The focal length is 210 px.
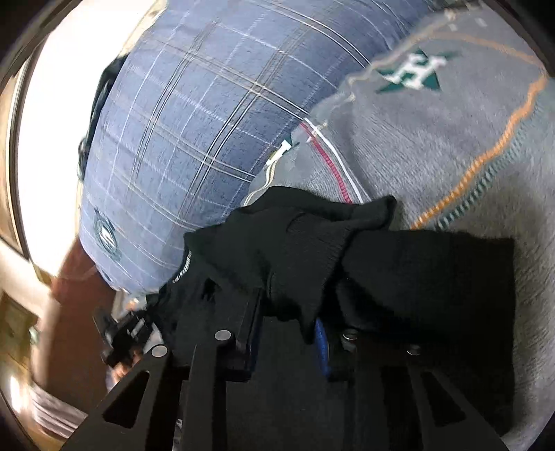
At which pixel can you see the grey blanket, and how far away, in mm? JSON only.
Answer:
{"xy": [434, 156], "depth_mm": 102}

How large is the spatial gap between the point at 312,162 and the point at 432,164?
12.4cm

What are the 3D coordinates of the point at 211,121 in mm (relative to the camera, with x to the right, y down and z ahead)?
(-126, -208, 322)

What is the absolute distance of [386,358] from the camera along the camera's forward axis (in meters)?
0.063

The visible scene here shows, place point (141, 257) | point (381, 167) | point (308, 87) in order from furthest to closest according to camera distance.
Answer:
point (141, 257)
point (308, 87)
point (381, 167)

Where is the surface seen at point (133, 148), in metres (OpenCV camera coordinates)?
(-0.326, -0.197, 0.350)

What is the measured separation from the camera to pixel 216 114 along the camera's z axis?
1.032 ft

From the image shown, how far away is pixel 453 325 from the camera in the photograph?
0.209 feet

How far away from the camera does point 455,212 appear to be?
0.084 meters

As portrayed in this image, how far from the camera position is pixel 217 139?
34.0 centimetres

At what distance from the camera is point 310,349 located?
0.122 metres

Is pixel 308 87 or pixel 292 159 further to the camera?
pixel 308 87

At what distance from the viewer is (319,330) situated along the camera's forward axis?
0.290 feet

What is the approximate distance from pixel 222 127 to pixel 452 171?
350 mm

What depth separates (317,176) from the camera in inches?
7.53

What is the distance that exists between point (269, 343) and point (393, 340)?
102 mm

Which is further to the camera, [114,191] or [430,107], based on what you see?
[114,191]

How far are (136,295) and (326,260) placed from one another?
2.301 feet

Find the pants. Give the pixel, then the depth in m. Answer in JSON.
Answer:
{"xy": [398, 270], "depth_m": 0.083}
